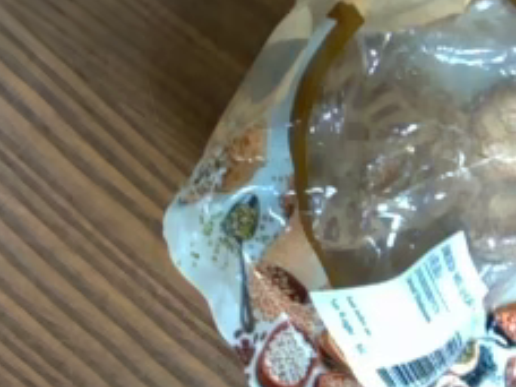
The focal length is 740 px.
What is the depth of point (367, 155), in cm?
15.5
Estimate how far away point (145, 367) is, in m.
0.208
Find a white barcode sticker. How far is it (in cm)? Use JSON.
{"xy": [403, 322], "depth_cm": 17.7}
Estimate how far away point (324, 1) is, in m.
0.154
